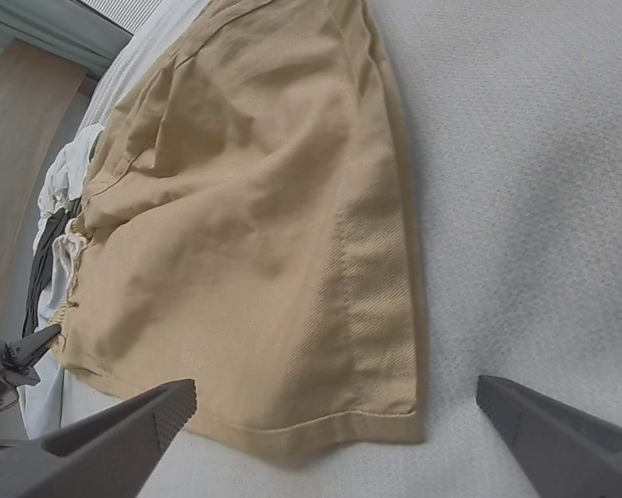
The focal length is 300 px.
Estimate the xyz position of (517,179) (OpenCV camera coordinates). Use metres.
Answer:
(0.061, -0.020, 0.076)

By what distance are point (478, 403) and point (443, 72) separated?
0.376 ft

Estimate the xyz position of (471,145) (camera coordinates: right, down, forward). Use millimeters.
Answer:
(52, -34, 87)

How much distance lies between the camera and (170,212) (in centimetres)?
17.5

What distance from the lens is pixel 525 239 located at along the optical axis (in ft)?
0.237

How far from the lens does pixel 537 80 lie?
0.074m

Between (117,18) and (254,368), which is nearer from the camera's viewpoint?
(254,368)

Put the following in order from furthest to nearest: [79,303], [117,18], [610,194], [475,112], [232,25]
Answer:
[117,18] → [79,303] → [232,25] → [475,112] → [610,194]

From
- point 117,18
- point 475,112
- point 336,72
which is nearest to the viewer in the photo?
point 475,112

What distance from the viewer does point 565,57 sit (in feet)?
0.224

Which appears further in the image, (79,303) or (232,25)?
(79,303)

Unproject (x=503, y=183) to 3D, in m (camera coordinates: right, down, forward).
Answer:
(0.057, -0.019, 0.079)

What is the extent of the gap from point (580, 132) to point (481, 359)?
0.073m

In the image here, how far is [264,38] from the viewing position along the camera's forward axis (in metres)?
0.151

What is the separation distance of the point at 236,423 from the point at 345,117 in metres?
0.142

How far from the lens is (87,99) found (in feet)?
3.682

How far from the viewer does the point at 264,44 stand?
151 millimetres

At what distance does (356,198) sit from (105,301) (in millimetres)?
231

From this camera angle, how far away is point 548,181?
0.070m

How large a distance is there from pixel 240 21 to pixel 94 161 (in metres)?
0.315

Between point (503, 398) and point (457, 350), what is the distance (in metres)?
0.020

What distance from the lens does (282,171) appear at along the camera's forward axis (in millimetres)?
131

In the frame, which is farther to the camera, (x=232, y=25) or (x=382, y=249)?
(x=232, y=25)
